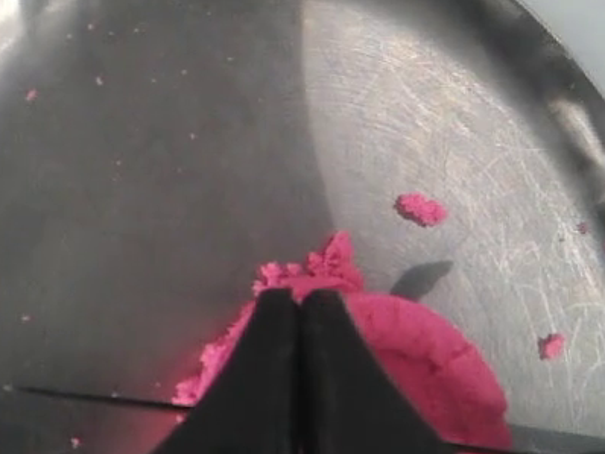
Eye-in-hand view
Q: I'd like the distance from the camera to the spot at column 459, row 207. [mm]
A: around 232 millimetres
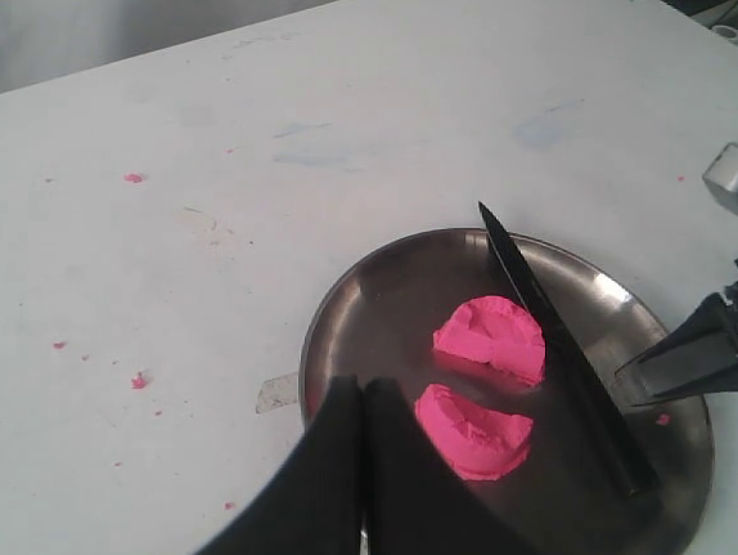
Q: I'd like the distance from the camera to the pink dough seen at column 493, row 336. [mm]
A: around 430 millimetres
